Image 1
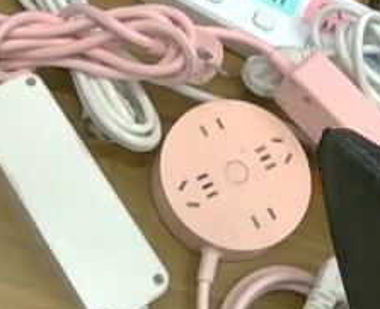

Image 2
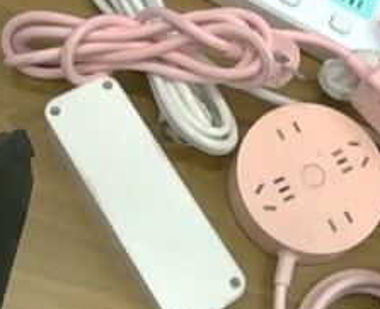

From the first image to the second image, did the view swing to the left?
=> Yes.
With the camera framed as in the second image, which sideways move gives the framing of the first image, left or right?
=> Right.
